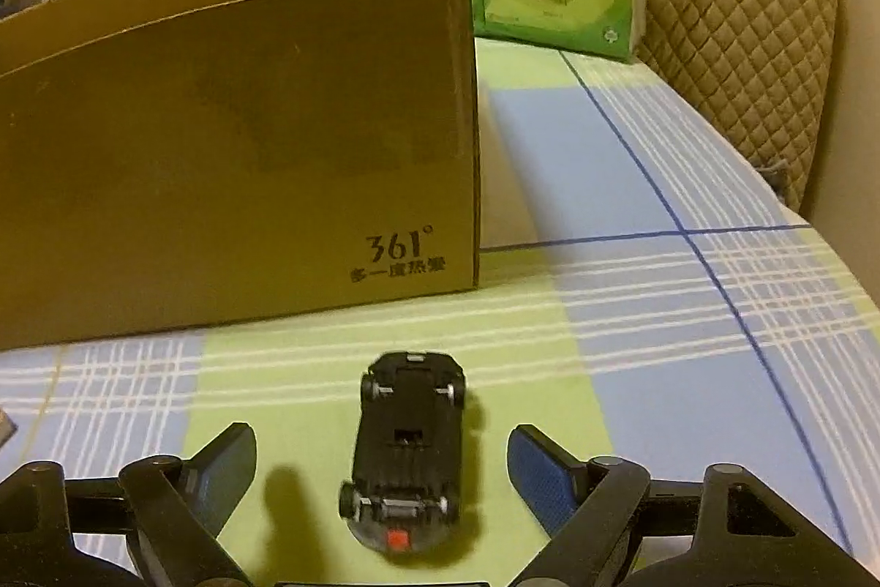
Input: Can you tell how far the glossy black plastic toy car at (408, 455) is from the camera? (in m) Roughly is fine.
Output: 0.15m.
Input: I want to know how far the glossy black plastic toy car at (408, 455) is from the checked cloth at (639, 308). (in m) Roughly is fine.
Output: 0.12m.
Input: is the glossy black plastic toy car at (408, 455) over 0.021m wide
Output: Yep.
